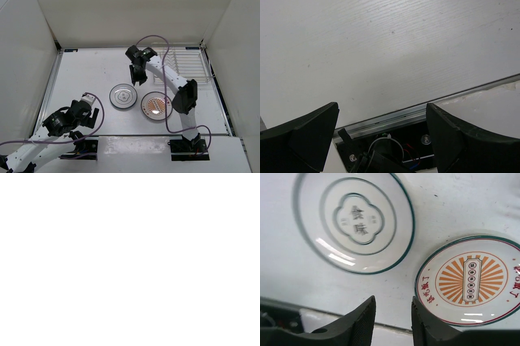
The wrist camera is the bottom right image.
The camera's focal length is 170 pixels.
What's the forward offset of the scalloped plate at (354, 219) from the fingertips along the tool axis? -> 164 millimeters.
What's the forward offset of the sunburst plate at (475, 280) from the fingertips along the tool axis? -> 118 millimeters.
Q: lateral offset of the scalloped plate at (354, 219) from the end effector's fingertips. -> Left 67 millimeters.
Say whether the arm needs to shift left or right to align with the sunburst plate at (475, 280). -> Right.
